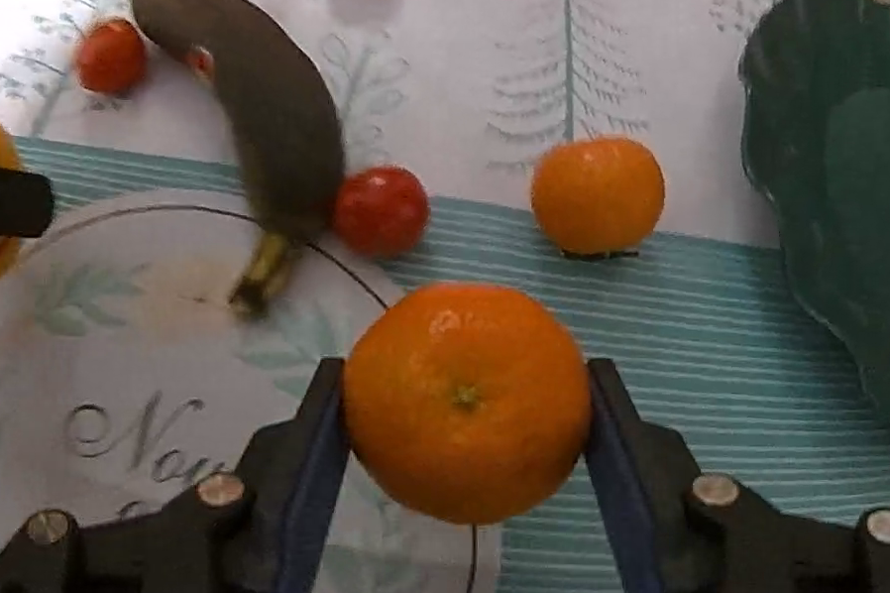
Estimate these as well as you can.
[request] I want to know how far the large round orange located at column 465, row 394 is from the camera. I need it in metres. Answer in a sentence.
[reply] The range from the camera to the large round orange located at column 465, row 394 is 0.094 m.
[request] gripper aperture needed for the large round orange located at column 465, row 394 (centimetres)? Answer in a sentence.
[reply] The large round orange located at column 465, row 394 has a width of 4.2 cm.
